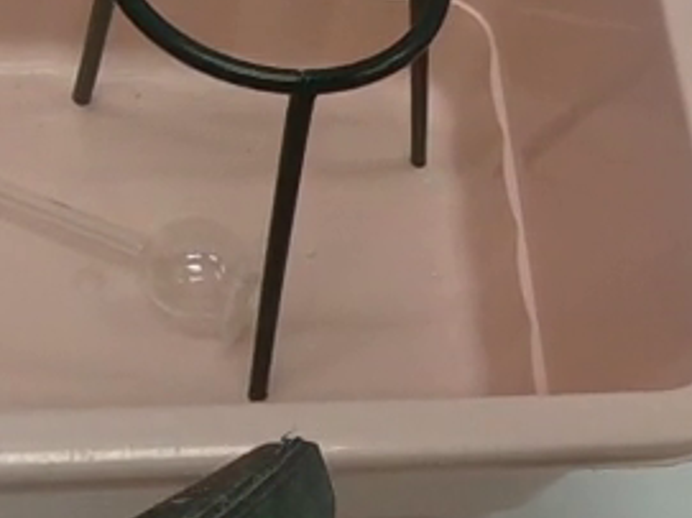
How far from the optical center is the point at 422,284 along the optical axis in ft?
1.25

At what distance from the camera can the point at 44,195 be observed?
14.83 inches

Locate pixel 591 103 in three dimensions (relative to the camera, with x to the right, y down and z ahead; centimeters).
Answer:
(6.7, -4.3, 30.0)

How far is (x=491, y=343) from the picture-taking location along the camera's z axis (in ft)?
1.20

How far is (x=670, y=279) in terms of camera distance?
9.84 inches

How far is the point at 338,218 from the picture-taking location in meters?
0.39

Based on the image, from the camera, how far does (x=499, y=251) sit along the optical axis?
0.36 meters

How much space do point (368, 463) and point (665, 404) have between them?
0.06 meters

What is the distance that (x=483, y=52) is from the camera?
0.39 m

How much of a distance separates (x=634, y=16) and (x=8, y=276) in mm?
203

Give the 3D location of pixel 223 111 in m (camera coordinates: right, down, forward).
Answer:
(-0.039, -0.050, 0.401)

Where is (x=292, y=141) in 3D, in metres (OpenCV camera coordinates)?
(-0.011, -0.027, 0.271)

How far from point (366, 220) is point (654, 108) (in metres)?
0.14

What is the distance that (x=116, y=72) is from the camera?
15.69 inches

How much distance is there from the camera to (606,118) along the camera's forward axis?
0.949ft

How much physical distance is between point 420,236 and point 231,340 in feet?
0.25
